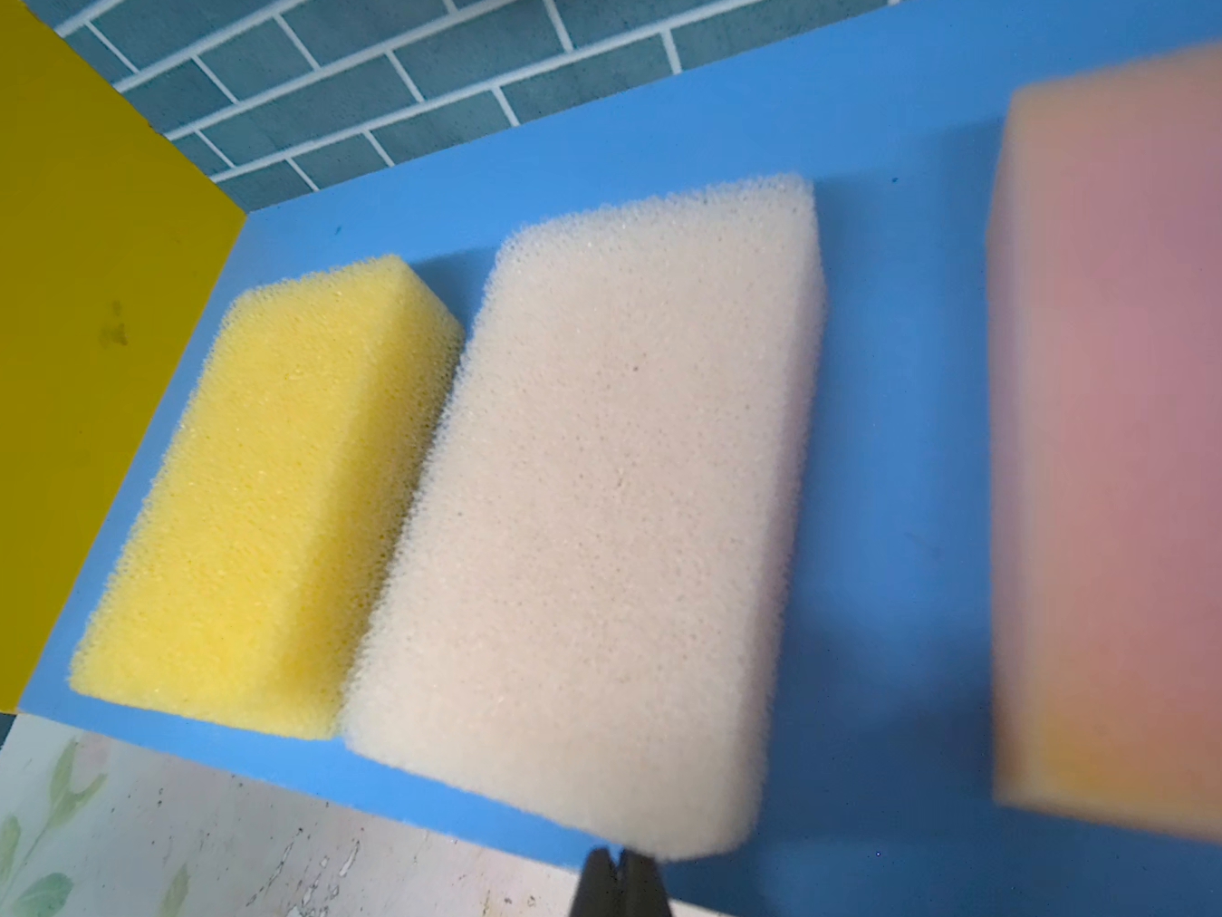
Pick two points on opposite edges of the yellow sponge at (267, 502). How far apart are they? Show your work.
Actual size ≈ 11.1 cm
Endpoints: (195, 718), (347, 267)
Apparent size = √((347 - 195)² + (718 - 267)²) = 476 px
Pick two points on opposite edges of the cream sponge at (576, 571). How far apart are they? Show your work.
Actual size ≈ 11.2 cm
Endpoints: (544, 815), (625, 206)
Apparent size = √((625 - 544)² + (815 - 206)²) = 614 px
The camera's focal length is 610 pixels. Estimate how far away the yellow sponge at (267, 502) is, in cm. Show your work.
Depth = focal length × actual size / apparent size = 610 × 11.1 / 476 = 14.2 cm
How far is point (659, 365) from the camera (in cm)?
11.3
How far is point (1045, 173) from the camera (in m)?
0.093
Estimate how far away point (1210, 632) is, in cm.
6.6
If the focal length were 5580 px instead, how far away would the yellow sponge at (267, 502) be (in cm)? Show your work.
Depth = focal length × actual size / apparent size = 5580 × 11.1 / 476 = 130.1 cm
